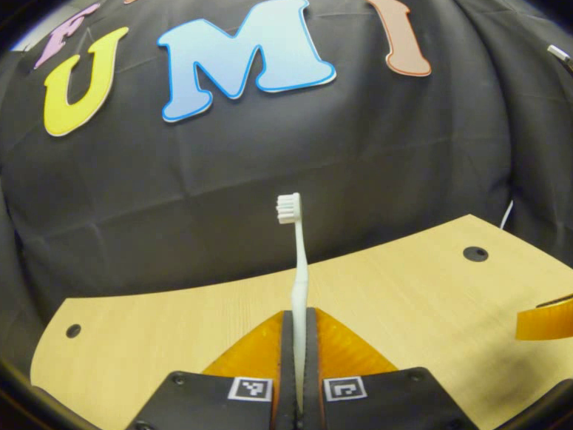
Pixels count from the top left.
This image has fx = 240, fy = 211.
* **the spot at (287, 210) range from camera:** 0.159 metres
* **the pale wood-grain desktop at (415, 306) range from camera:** 0.324 metres
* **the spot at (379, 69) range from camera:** 0.467 metres
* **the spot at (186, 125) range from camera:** 0.469 metres
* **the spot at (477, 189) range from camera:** 0.608 metres
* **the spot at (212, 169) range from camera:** 0.507 metres
